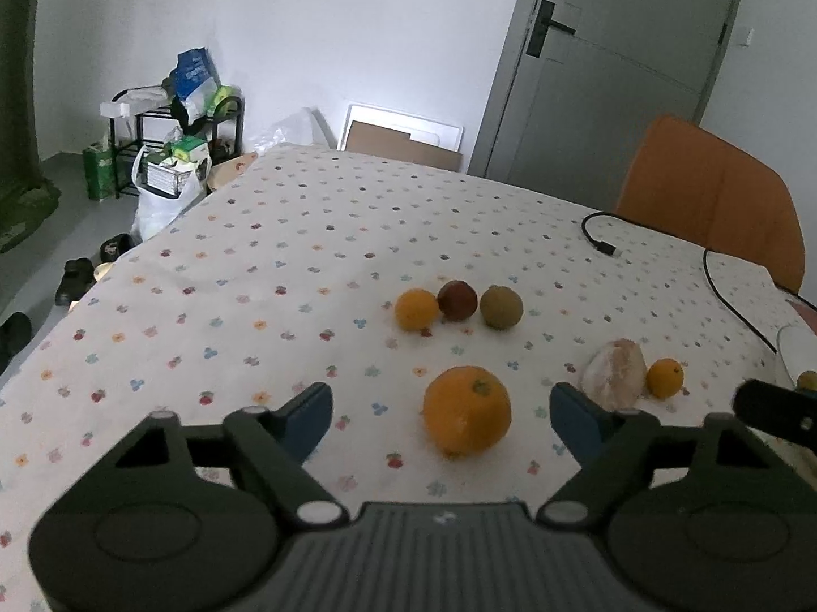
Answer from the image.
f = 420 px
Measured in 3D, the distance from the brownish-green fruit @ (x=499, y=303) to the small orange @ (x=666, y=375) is 0.118 m.
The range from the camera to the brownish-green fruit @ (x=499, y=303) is 0.259 m.
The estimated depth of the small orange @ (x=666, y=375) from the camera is 0.237 m.
